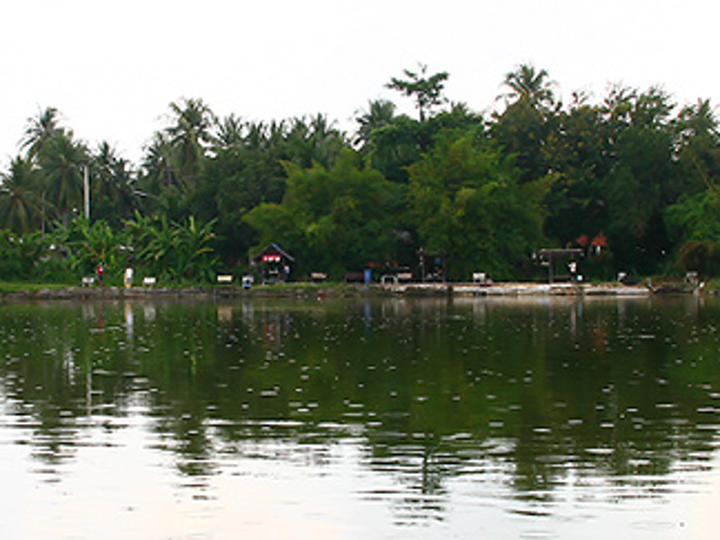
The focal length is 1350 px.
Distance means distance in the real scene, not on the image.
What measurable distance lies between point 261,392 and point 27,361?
9216mm

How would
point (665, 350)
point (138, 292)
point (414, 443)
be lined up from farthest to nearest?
point (138, 292) → point (665, 350) → point (414, 443)

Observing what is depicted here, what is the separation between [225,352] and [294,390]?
9.36m

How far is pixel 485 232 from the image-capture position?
79522mm

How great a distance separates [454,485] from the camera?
12.1 meters

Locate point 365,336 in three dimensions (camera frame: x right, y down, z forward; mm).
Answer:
(129, 1815, 36562)

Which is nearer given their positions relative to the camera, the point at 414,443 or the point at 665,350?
the point at 414,443

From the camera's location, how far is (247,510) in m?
11.0

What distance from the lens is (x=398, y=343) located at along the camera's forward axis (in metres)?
33.3

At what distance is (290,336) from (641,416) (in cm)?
1983

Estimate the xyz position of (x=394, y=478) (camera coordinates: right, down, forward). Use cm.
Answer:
(31, 194, 1251)

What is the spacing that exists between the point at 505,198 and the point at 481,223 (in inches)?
83.7

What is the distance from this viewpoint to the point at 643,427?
1625cm

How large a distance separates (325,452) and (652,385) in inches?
344

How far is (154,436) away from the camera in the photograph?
15.8 m

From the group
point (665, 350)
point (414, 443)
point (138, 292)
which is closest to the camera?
point (414, 443)

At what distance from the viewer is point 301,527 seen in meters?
10.2

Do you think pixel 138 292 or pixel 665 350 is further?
pixel 138 292

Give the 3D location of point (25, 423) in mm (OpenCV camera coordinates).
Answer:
(-4326, 1984, 17211)

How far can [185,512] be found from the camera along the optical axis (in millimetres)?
10900

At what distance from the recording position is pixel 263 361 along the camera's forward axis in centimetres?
2747

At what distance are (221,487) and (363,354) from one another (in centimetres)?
1722
